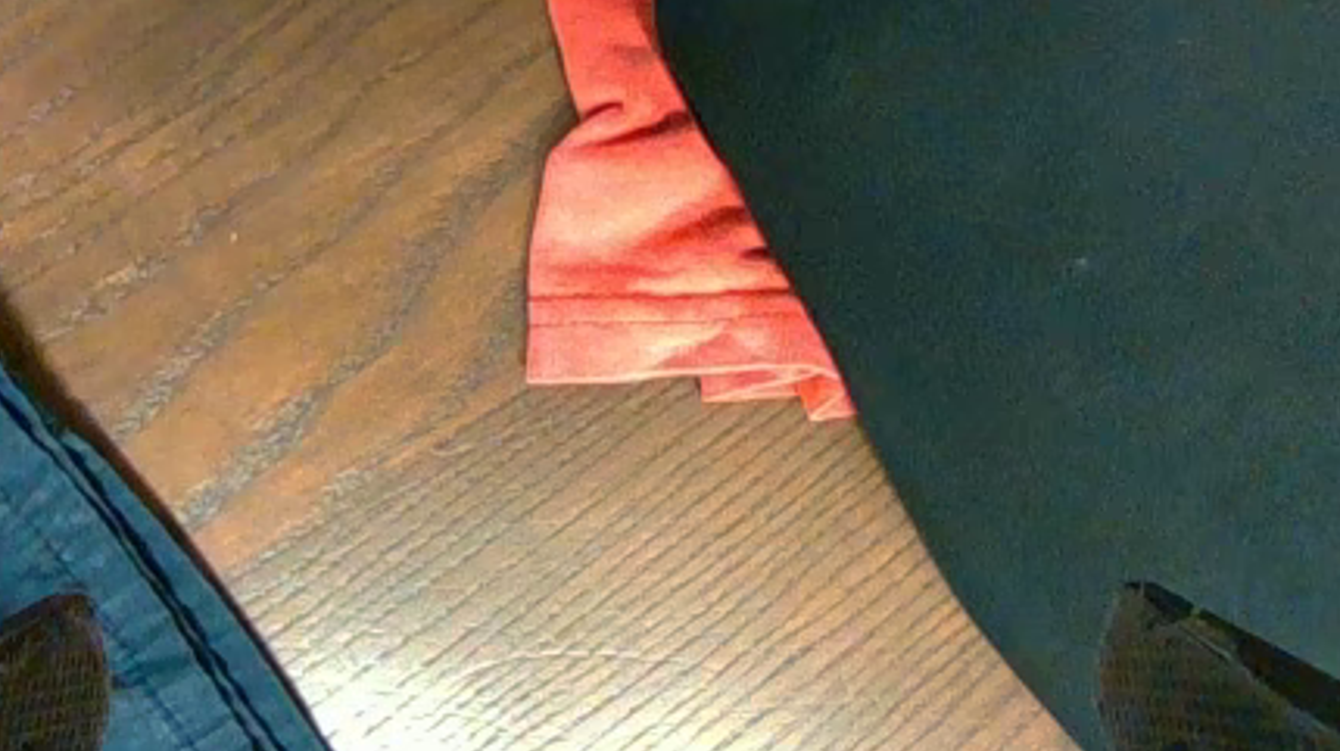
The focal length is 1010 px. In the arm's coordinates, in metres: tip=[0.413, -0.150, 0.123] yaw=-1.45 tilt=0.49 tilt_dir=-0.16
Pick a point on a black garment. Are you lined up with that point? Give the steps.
Black garment: pixel (1132, 14)
Spot straight below the gripper: (506, 489)
Gap right in the image ~ 0.147 m
Gap up in the image ~ 0.112 m
Image right, in the arm's axes = (cos(yaw), sin(yaw)) = (cos(-1.45), sin(-1.45)) = (0.121, -0.993)
Image up, in the arm's axes = (-sin(yaw), cos(yaw)) = (0.993, 0.121)
Move = gap right * image right + gap up * image up = 0.147 * (0.121, -0.993) + 0.112 * (0.993, 0.121) = (0.129, -0.132) m
Target = tip + move = (0.413, -0.150) + (0.129, -0.132) = (0.542, -0.282) m
Distance to move = sqrt(0.129**2 + (-0.132)**2) = 0.185 m
Lined up (within 0.02 m)? 0.185 >= 0.02, so no
